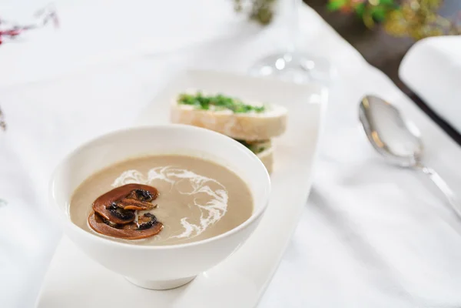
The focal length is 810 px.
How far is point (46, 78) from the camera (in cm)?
73.5
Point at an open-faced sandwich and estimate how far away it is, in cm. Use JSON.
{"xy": [233, 119], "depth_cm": 60.6}
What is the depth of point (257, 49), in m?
0.802
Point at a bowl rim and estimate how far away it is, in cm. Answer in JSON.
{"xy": [156, 246], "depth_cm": 43.1}
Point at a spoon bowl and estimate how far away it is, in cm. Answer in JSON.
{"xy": [390, 132], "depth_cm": 64.0}
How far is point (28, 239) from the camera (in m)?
0.534
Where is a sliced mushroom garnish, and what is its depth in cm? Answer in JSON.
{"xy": [126, 229], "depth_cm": 46.3}
